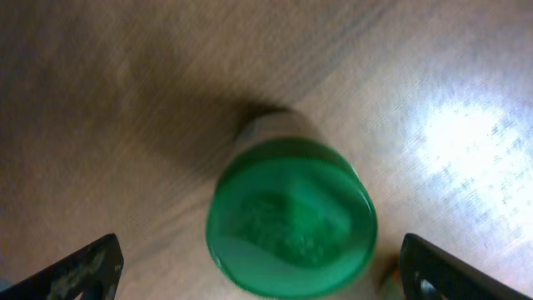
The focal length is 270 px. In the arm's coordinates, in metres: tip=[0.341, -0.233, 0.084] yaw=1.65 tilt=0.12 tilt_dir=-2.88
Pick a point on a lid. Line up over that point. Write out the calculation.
Lid: pixel (290, 218)
Spot straight below the gripper: (263, 238)
Error right in the image ≈ 0.009 m
Error up in the image ≈ 0.008 m
Image right, in the arm's axes = (cos(yaw), sin(yaw)) = (cos(1.65), sin(1.65)) = (-0.079, 0.997)
Image up, in the arm's axes = (-sin(yaw), cos(yaw)) = (-0.997, -0.079)
Move = error right × image right + error up × image up = 0.009 × (-0.079, 0.997) + 0.008 × (-0.997, -0.079) = (-0.009, 0.008) m
New position = tip + move = (0.341, -0.233) + (-0.009, 0.008) = (0.332, -0.225) m
Length of the move = √((-0.009)² + 0.008²) = 0.012 m
Lined up to begin with (within 0.02 m)? 0.012 < 0.02, so yes
